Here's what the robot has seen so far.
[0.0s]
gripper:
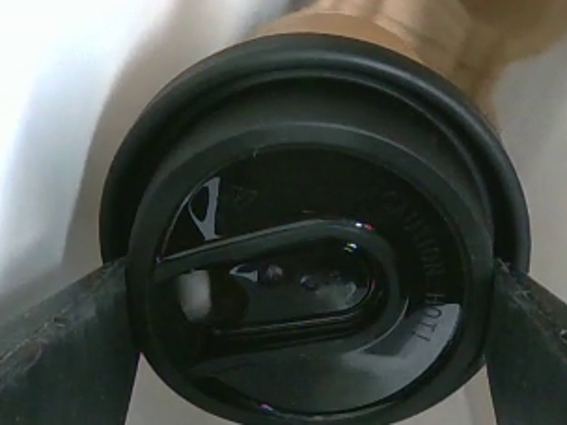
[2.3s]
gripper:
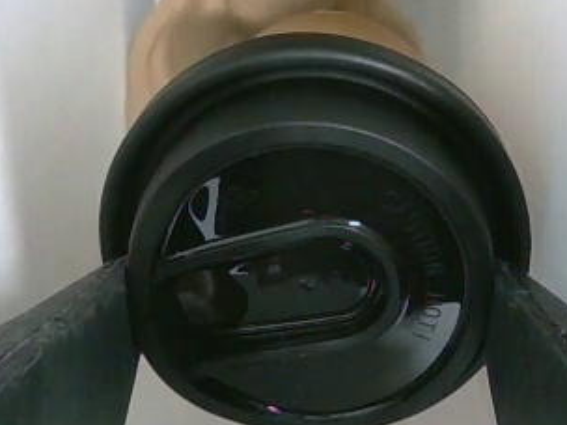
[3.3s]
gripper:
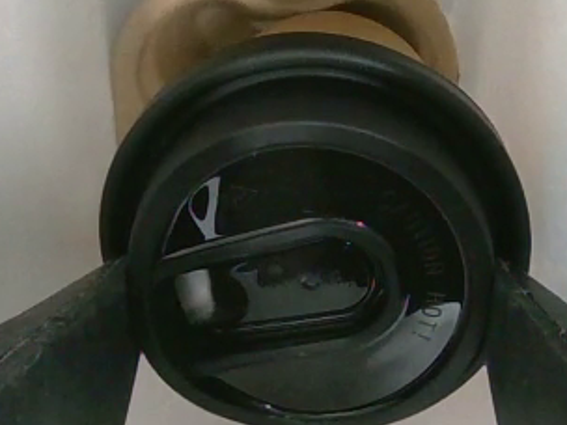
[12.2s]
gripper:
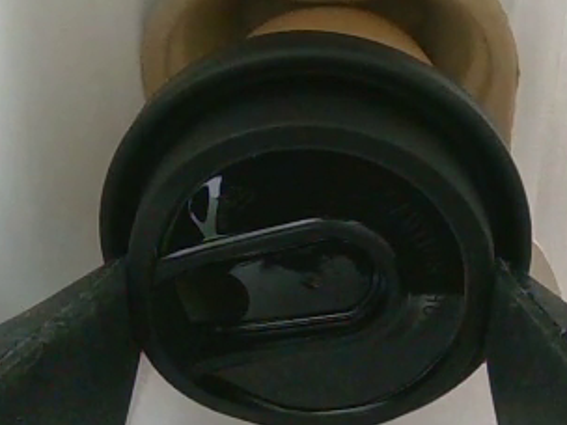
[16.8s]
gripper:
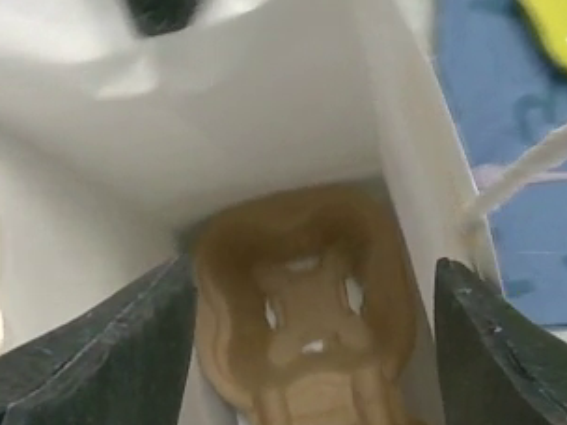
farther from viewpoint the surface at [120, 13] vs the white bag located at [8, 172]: the white bag located at [8, 172]
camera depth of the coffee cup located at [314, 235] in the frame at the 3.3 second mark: 13.3 centimeters
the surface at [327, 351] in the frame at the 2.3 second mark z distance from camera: 14.3 centimeters
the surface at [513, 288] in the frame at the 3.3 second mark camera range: 12.4 centimeters
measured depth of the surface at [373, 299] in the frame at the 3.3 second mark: 14.0 centimeters
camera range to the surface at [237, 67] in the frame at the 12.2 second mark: 13.4 centimeters
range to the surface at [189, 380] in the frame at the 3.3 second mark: 14.7 centimeters
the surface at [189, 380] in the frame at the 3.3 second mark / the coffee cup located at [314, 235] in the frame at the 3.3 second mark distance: 4.0 centimeters
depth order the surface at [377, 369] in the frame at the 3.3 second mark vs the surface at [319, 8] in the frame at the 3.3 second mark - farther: the surface at [319, 8] in the frame at the 3.3 second mark
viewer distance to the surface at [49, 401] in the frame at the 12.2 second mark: 10.6 centimeters
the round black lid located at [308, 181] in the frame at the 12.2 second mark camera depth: 13.1 centimeters
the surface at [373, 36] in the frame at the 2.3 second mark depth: 16.6 centimeters
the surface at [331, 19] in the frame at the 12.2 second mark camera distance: 16.1 centimeters
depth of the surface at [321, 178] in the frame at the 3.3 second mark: 13.1 centimeters
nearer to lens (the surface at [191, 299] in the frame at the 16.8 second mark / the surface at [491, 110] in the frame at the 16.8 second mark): the surface at [191, 299] in the frame at the 16.8 second mark
